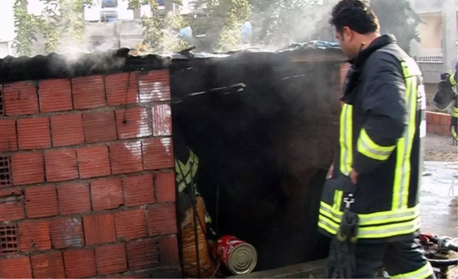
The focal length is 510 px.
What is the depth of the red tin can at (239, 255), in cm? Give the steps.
Endpoints: (216, 255), (257, 255)
Actual size ≈ 30.9 cm
Apparent size = 257 − 216 = 41 px
Distance from the camera = focal length × actual size / apparent size = 510 × 30.9 / 41 = 384.4 cm
